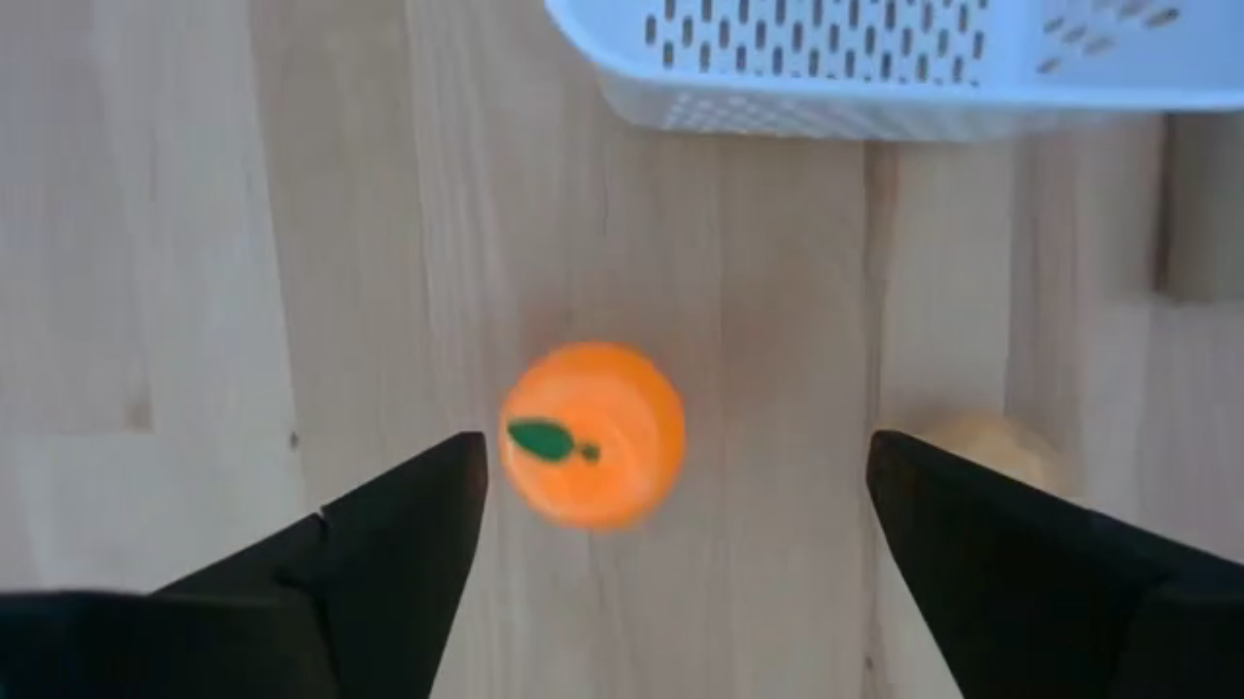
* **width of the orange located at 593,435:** 2.0 inches
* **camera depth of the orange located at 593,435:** 6.4 inches
